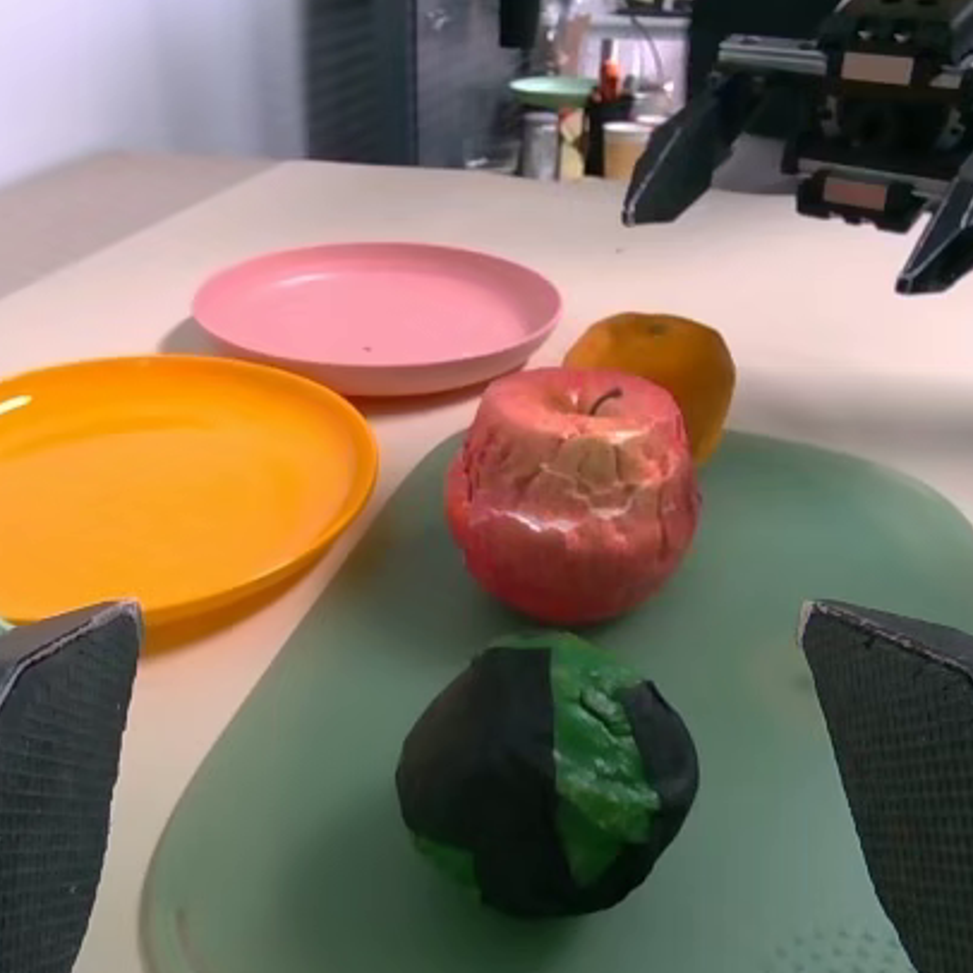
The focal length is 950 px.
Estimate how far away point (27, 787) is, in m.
0.074
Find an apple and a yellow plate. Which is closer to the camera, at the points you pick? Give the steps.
Apple: pixel (573, 494), depth ≈ 26.2 cm
Yellow plate: pixel (171, 482), depth ≈ 37.4 cm
Compare the depths: 26.2 < 37.4
Answer: apple
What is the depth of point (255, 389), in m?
0.417
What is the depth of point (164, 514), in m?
0.354
